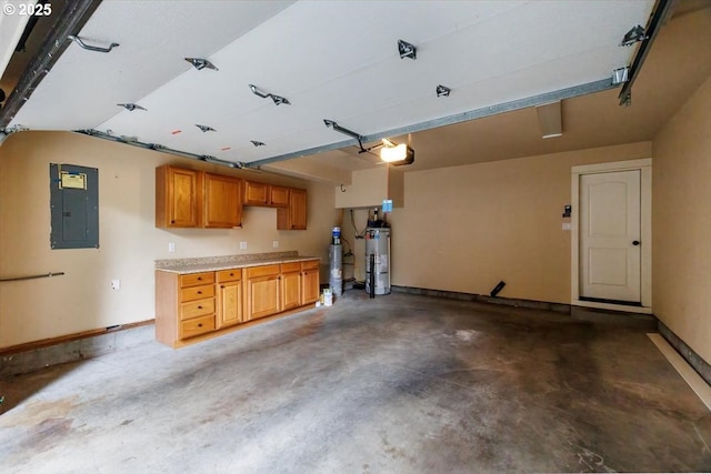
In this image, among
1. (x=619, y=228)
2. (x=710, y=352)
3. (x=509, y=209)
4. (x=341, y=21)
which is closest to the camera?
(x=341, y=21)

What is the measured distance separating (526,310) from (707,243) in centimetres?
274

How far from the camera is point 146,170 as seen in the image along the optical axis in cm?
372

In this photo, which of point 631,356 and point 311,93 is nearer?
point 311,93

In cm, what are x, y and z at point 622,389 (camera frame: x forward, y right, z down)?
(258, 224, 127)

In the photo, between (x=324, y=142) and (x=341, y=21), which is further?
(x=324, y=142)

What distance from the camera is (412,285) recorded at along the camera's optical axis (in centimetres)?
661

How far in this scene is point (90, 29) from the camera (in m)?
1.33

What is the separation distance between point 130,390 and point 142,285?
1.48m

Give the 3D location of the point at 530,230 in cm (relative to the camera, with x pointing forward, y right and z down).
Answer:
(530, 300, -11)

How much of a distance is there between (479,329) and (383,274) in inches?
102

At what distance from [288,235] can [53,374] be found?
137 inches

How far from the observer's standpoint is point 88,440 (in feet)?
6.39

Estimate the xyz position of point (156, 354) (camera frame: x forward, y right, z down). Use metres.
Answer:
(3.32, -2.14, 1.27)

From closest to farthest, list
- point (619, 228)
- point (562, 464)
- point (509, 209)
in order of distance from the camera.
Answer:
point (562, 464) → point (619, 228) → point (509, 209)

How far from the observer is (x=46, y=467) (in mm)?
1722

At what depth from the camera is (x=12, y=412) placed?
2260mm

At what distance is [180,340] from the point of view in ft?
11.5

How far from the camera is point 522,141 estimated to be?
441cm

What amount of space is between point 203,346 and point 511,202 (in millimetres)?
5243

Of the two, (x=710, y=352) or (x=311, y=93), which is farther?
(x=710, y=352)

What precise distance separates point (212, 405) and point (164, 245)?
7.79 feet

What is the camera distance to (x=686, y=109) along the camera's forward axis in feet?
10.2
